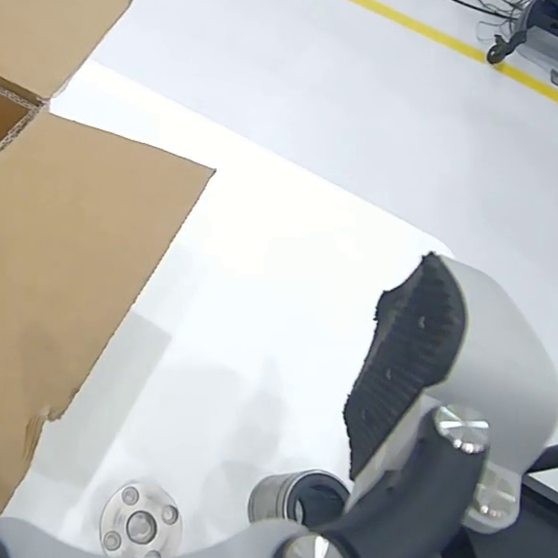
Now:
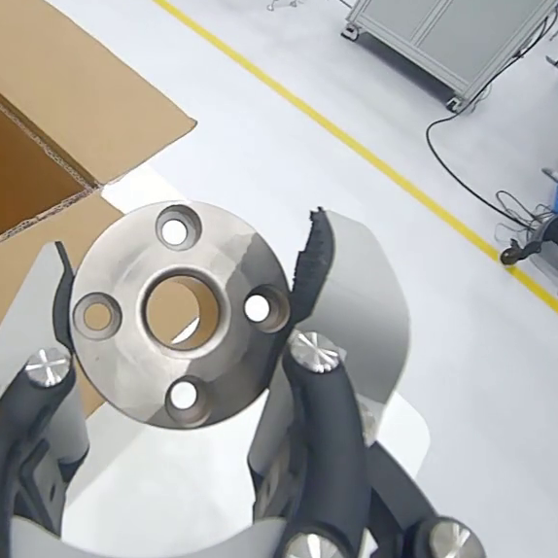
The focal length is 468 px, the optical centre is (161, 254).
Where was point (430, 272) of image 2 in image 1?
[419, 95]
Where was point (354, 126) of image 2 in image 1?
out of view
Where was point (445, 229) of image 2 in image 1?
[426, 45]
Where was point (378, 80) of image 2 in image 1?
out of view
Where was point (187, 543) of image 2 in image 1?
[246, 429]
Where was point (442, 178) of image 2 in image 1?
out of view
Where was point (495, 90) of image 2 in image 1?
out of view
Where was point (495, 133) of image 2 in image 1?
out of view
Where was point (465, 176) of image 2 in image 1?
out of view
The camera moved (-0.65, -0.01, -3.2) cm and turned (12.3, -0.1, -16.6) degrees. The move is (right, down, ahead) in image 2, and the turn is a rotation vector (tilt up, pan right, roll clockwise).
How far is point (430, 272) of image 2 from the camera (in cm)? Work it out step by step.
Match in image 1: (419, 95)
Lens distortion: too large to triangulate
Depth ≈ 174.3 cm
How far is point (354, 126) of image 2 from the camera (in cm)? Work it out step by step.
Match in image 1: out of view, so can't triangulate
Depth ≈ 227.8 cm
